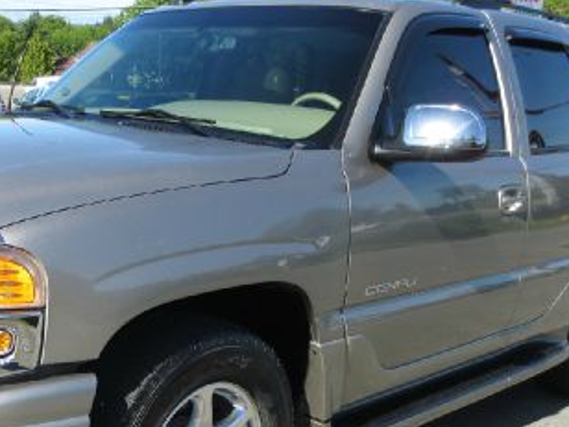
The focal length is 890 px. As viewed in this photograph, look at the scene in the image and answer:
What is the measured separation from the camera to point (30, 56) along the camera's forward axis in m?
65.7

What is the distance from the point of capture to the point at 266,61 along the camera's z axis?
352 cm

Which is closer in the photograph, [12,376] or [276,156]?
[12,376]

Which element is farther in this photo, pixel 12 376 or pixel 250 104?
pixel 250 104

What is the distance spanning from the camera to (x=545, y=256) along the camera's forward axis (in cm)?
421

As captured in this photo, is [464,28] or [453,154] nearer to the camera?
[453,154]

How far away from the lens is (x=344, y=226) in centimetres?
298

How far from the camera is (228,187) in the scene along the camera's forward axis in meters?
2.67

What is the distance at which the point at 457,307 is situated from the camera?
3607mm

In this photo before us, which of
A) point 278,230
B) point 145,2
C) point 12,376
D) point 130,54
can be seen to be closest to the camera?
point 12,376

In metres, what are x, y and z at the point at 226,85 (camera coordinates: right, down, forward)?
(-0.23, -0.49, 3.52)

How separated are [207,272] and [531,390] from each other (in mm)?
3282

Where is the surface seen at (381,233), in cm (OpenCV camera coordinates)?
(33, 7, 313)

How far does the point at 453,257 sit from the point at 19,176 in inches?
70.6

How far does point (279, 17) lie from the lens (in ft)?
12.2

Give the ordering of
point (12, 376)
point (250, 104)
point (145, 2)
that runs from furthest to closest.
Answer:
point (145, 2) > point (250, 104) > point (12, 376)

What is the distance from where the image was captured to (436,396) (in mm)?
3630

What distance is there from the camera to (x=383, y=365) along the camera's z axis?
10.8 ft

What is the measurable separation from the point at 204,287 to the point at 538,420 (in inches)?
112

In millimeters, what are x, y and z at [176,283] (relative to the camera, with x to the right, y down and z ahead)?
(-296, 192, 2428)

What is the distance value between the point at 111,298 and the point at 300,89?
4.56 ft

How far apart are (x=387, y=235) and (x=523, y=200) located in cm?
104

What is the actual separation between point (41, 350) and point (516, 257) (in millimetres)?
2413
